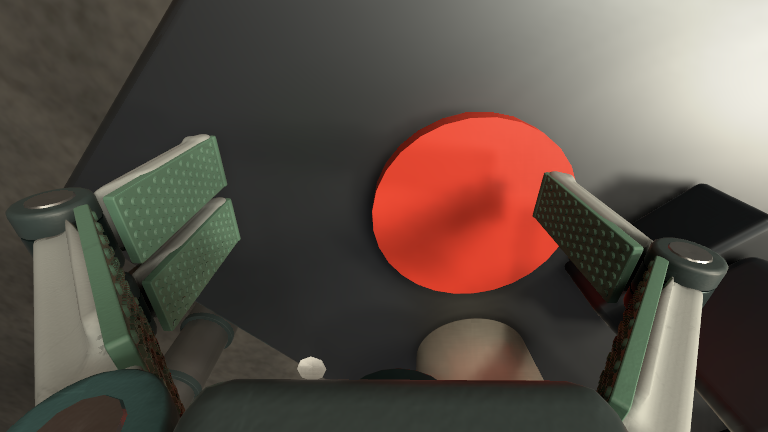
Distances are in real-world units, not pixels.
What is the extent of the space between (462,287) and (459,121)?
12.2cm

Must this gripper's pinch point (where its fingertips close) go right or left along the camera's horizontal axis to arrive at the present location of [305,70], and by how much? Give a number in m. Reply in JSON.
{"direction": "left", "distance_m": 0.044}

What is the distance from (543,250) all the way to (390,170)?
0.394 feet

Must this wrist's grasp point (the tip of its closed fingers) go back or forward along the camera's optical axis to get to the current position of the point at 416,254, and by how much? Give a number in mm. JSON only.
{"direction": "forward", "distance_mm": 52}

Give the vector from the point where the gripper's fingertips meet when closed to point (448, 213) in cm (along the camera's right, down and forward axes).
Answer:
(4.1, 1.1, 3.6)

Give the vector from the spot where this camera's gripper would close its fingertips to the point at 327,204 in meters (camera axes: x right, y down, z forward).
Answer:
(-0.039, 0.004, 0.050)

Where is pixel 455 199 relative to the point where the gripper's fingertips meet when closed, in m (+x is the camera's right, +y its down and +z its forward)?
(0.045, 0.002, 0.031)

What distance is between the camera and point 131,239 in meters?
0.109

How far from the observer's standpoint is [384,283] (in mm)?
260

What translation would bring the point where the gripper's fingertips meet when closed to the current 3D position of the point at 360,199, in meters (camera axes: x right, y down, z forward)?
(-0.016, 0.001, 0.048)

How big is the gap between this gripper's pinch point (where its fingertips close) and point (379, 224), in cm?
4.5

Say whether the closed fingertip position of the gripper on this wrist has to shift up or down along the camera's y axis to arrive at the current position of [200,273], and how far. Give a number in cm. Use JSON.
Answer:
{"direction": "down", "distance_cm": 3.9}

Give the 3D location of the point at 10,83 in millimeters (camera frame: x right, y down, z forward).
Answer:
(-1195, -424, 1049)

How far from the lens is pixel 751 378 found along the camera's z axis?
0.146 m

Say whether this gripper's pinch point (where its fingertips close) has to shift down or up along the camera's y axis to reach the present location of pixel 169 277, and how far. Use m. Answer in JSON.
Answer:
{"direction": "down", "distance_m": 0.036}

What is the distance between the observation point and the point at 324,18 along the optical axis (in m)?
0.171

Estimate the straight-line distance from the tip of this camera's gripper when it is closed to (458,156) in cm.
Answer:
5.2

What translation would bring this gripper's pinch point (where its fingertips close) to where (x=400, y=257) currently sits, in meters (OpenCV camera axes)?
(0.011, 0.041, 0.054)

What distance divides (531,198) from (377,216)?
9.7 centimetres

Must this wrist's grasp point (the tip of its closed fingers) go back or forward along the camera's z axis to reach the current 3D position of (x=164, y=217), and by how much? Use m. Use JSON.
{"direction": "back", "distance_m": 0.052}
